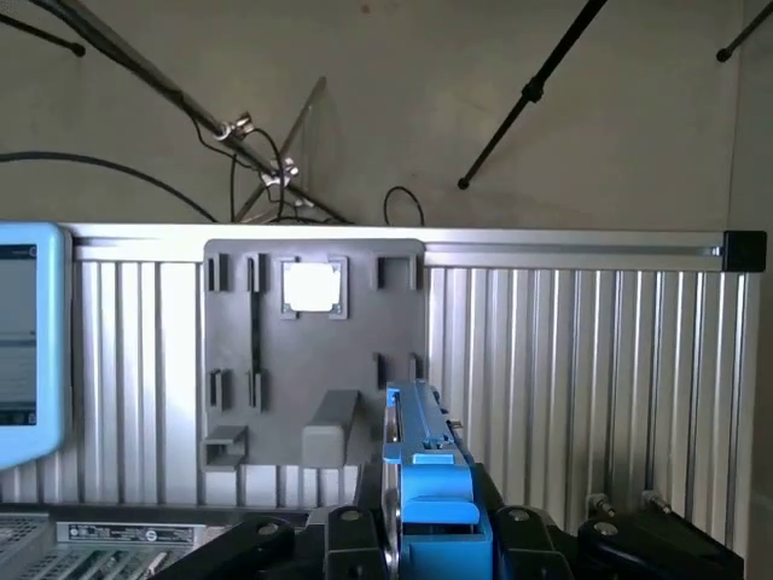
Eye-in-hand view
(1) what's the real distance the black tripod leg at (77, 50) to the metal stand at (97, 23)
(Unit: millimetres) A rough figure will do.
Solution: 1195 mm
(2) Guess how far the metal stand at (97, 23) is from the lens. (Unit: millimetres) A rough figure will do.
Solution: 353 mm
